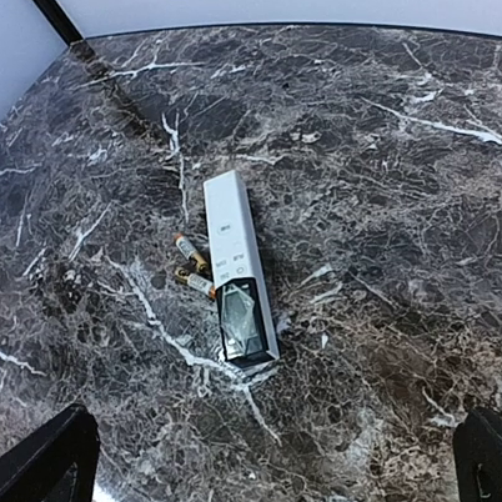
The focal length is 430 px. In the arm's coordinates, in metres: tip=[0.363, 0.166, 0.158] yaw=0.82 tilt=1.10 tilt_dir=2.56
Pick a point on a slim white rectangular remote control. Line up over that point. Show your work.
Slim white rectangular remote control: pixel (242, 299)
Going straight down, the gripper lands at: (366, 462)
Error right in the image ≈ -0.066 m
Error up in the image ≈ 0.103 m
Image right, in the arm's axes = (cos(yaw), sin(yaw)) = (cos(0.82), sin(0.82)) = (0.682, 0.731)
Image up, in the arm's axes = (-sin(yaw), cos(yaw)) = (-0.731, 0.682)
Move = error right × image right + error up × image up = -0.066 × (0.682, 0.731) + 0.103 × (-0.731, 0.682) = (-0.120, 0.022) m
Goal = tip + move = (0.363, 0.166) + (-0.120, 0.022) = (0.243, 0.188) m
Distance to move = √((-0.120)² + 0.022²) = 0.122 m
Lined up already (within 0.02 m)? 0.122 ≥ 0.02, so no
